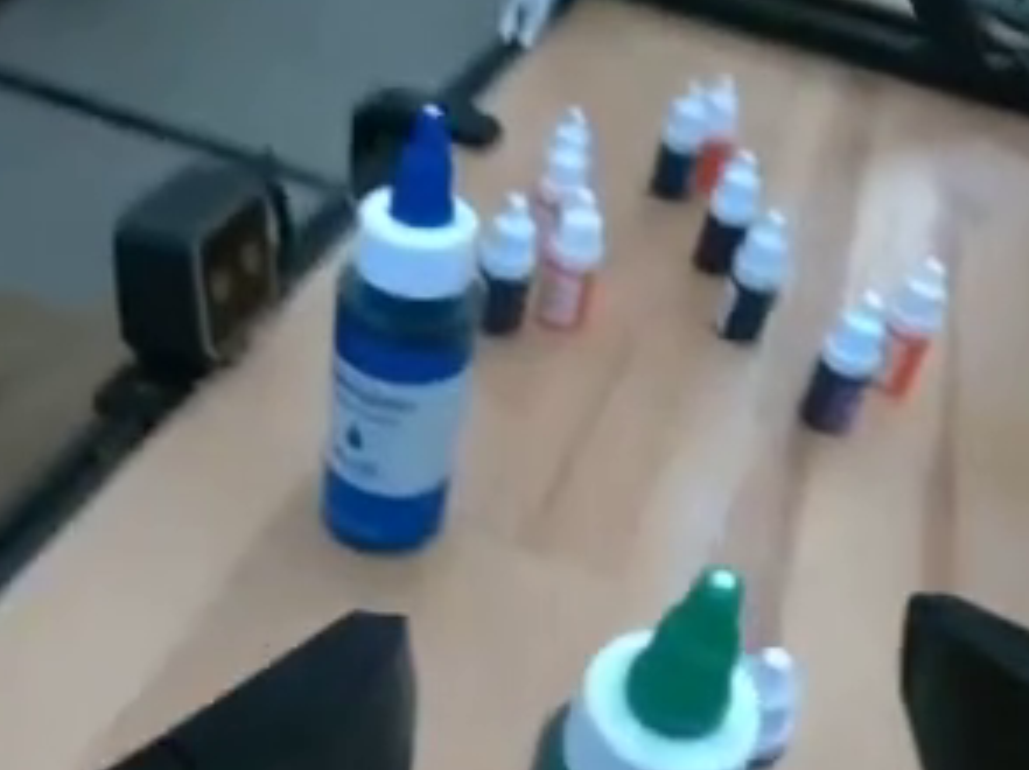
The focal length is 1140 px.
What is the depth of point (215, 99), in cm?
220.7
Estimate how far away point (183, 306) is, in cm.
32.6
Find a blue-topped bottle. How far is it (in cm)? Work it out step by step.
Pixel: (400, 334)
Opposite edges: (333, 320), (472, 333)
Size in the image = sqrt((472 - 333)^2 + (333 - 320)^2) = 140 px
Physical size ≈ 3.3 cm
Depth = focal length * physical size / size in the image = 1140 * 3.3 / 140 = 26.9 cm
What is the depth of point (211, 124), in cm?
213.2
